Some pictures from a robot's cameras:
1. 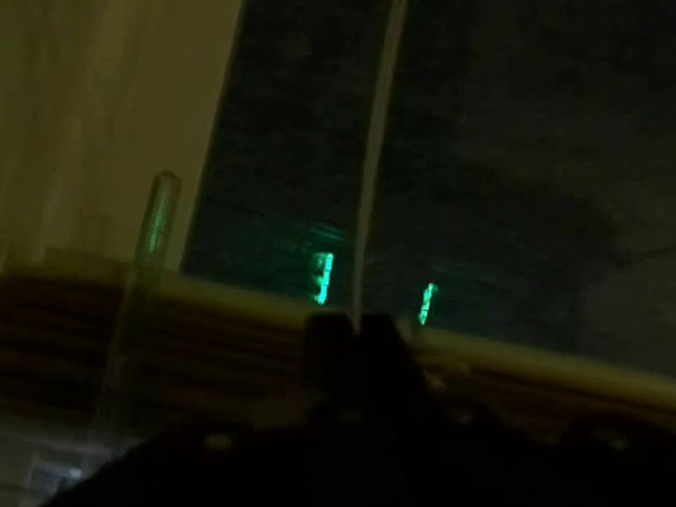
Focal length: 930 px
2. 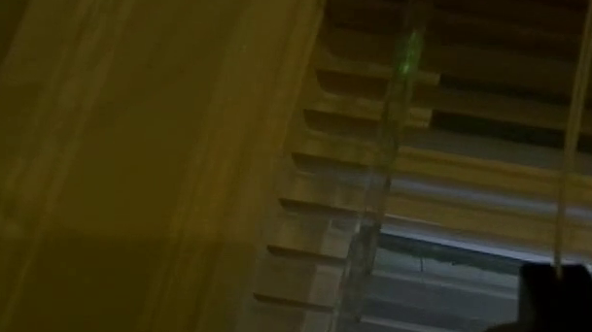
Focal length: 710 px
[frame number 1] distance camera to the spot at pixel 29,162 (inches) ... 11.1
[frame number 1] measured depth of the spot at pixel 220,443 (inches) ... 4.6
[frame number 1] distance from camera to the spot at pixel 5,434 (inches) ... 10.1
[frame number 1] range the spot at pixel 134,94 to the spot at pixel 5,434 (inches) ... 4.9
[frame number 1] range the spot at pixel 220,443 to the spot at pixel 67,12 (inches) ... 8.9
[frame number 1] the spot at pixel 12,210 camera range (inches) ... 10.9
